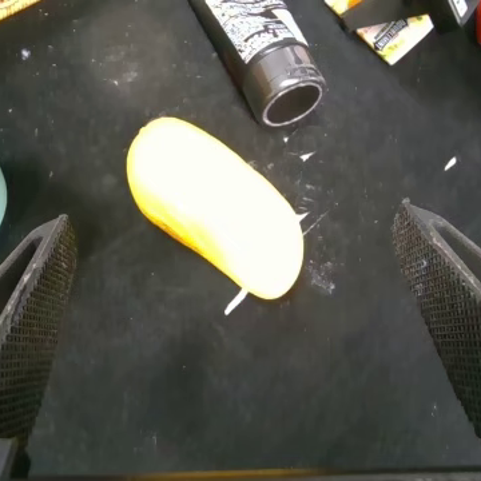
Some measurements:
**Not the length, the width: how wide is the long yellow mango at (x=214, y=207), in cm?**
Probably around 5.6 cm.

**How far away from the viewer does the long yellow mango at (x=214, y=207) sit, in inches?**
The depth is 8.9 in.

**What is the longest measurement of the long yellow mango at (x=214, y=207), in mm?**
around 115 mm

